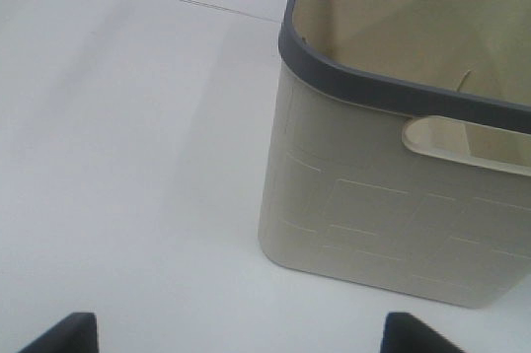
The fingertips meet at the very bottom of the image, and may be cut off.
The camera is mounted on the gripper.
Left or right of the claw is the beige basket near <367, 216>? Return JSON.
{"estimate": "right"}

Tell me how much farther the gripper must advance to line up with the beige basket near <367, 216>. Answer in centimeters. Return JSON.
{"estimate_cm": 23.4}

